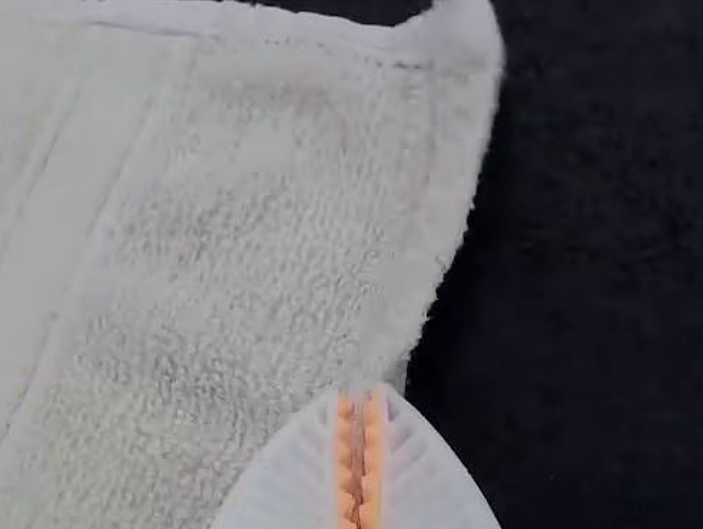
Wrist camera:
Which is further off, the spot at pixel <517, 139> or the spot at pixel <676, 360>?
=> the spot at pixel <517, 139>
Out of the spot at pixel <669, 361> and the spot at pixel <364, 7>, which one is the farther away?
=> That would be the spot at pixel <364, 7>.
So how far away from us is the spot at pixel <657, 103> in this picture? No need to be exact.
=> 151mm from the camera.
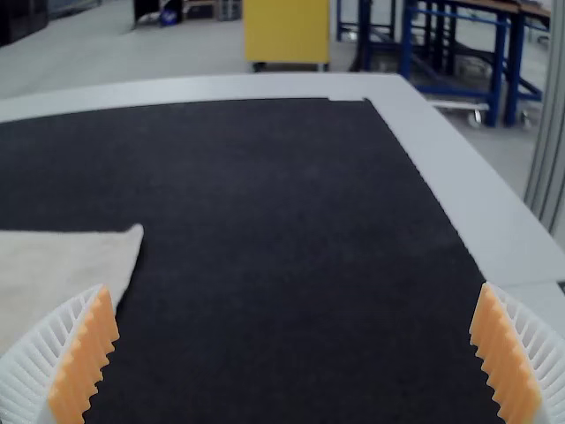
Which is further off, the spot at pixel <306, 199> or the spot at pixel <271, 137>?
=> the spot at pixel <271, 137>
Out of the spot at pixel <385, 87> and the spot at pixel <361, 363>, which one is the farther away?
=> That would be the spot at pixel <385, 87>.
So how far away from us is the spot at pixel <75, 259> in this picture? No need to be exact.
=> 445mm from the camera.
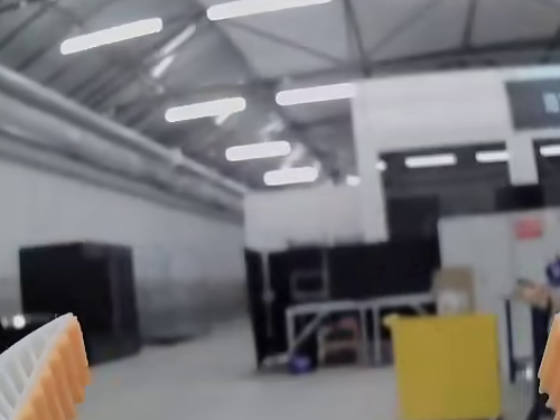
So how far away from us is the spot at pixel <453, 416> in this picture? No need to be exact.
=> 3955mm from the camera.
